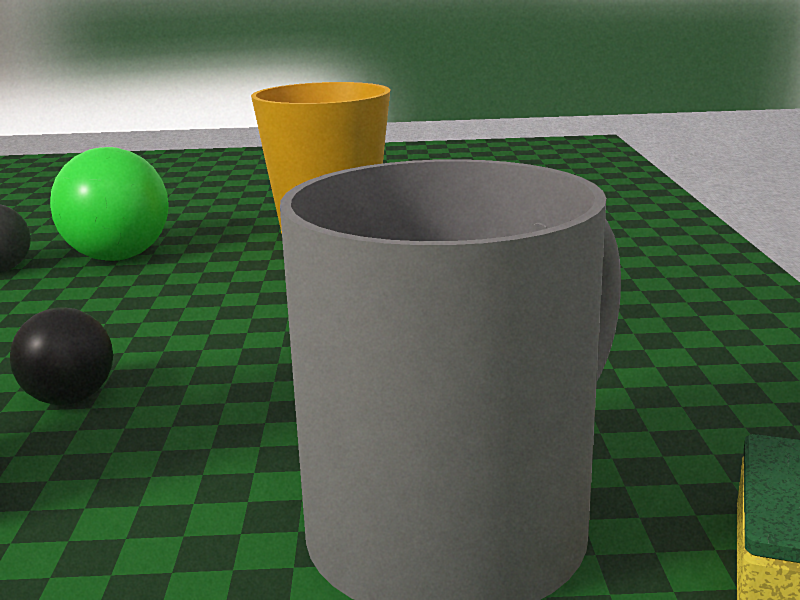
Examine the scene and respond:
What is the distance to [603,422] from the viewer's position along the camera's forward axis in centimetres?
35.9

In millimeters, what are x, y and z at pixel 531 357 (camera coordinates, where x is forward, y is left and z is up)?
(234, -33, -14)

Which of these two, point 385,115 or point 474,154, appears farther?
point 474,154

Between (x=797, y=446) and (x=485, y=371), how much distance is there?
11.8cm

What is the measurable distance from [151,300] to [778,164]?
3.598 meters

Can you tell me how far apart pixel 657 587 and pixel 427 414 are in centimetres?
9.2

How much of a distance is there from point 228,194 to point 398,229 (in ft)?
1.372

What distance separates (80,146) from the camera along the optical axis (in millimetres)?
4386

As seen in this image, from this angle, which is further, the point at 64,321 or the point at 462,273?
the point at 64,321

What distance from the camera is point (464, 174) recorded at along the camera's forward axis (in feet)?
0.982

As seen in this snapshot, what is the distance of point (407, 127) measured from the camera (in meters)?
4.592

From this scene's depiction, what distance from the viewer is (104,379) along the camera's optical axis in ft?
1.254

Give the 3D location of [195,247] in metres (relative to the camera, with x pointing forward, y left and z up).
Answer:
(0.580, 0.127, 0.033)

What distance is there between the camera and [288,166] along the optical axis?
1.781ft

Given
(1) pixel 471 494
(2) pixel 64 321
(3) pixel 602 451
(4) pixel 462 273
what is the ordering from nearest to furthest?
(4) pixel 462 273 → (1) pixel 471 494 → (3) pixel 602 451 → (2) pixel 64 321

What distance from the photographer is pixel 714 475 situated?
322mm

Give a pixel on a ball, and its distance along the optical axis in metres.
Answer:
[61,356], 0.364 metres

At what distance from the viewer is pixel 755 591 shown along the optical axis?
9.81 inches
